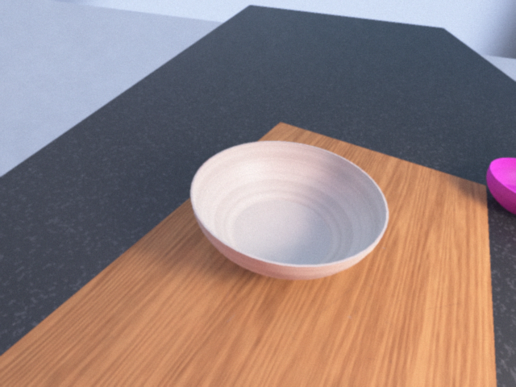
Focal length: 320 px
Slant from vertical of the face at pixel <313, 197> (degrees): 50 degrees
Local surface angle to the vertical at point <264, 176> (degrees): 42 degrees
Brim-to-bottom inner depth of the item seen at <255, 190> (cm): 5 centimeters
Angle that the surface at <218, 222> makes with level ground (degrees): 43 degrees
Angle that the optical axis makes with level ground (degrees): 38 degrees
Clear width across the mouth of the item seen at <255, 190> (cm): 17 centimeters
